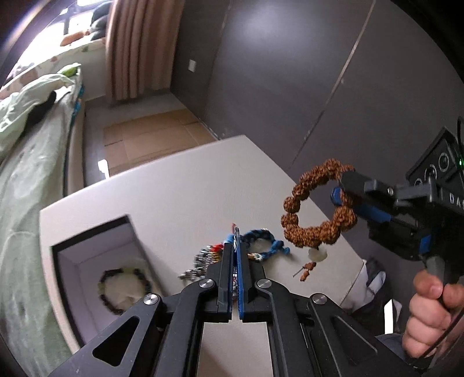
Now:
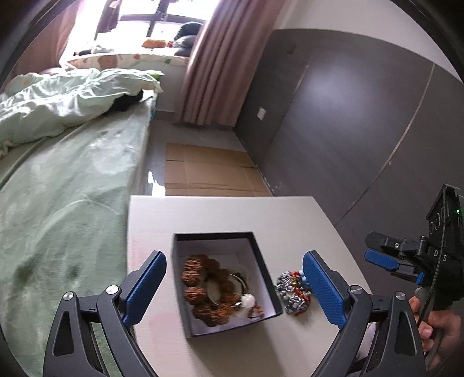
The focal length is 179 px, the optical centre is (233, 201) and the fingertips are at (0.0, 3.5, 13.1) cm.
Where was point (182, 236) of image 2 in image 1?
[58, 246]
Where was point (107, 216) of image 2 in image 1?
[27, 242]
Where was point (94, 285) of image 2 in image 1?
[34, 315]
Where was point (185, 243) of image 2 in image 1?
[67, 251]
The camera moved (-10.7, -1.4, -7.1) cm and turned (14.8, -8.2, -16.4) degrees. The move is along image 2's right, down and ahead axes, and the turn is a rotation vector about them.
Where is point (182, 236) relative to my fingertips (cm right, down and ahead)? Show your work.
Match in image 1: (58, 246)
Lens distortion: too large to triangulate
Depth ≈ 19.1 cm
Right of the camera ≈ -5.6 cm
Down from the camera ≈ 3.9 cm
Offset = (right, down, depth) - fingertips = (-5.6, 3.9, 19.1) - (0.0, 3.5, 13.1) = (-5.6, 0.4, 6.0) cm
Between the fingers? no
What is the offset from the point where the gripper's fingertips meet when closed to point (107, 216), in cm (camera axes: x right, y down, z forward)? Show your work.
Match in image 1: (27, 242)
Lens distortion: too large to triangulate
Depth ≈ 22.6 cm
Right of the camera ≈ -19.5 cm
Down from the camera ≈ 2.2 cm
Offset = (right, down, depth) - fingertips = (-19.5, 2.2, 22.6) - (0.0, 3.5, 13.1) = (-19.5, -1.3, 9.5) cm
Between the fingers? no
